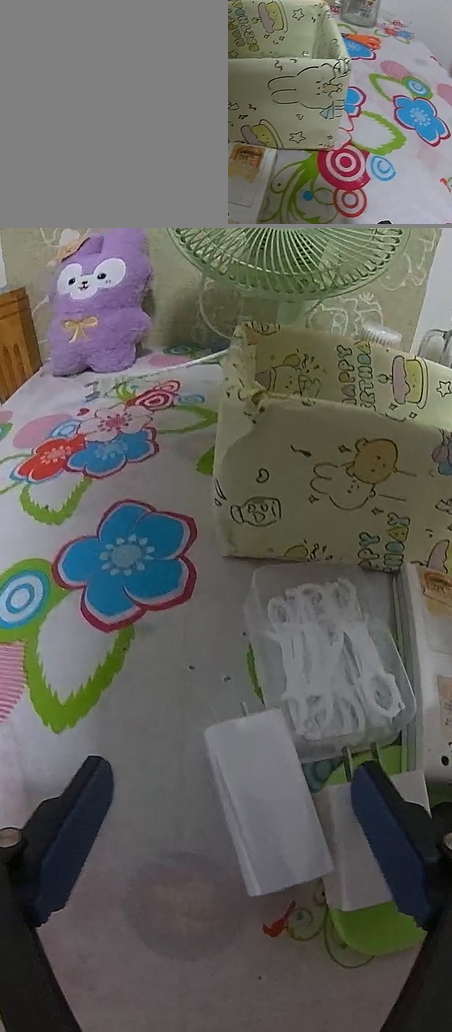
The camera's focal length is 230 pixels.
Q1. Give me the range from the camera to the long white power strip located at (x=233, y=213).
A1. 0.136 m

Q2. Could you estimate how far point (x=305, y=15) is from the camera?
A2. 0.265 m

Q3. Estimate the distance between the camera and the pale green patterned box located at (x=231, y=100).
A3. 0.156 m

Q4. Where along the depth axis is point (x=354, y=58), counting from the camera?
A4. 0.358 m

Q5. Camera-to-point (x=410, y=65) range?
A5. 0.383 m

